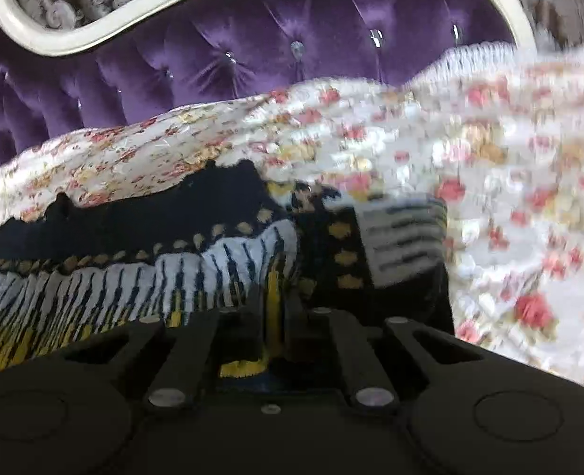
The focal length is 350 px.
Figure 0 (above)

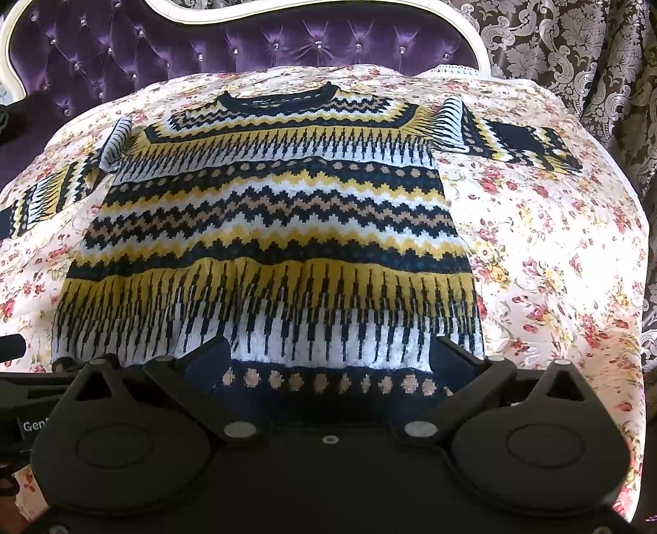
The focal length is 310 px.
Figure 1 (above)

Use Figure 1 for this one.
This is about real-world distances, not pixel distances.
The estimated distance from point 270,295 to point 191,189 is 6.6 inches.
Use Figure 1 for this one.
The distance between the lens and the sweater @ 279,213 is 10.4 inches.
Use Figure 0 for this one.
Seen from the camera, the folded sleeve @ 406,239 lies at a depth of 6.8 inches.
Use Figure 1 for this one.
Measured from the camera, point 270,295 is 8.2 inches away.
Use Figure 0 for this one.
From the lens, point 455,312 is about 6.2 inches away.
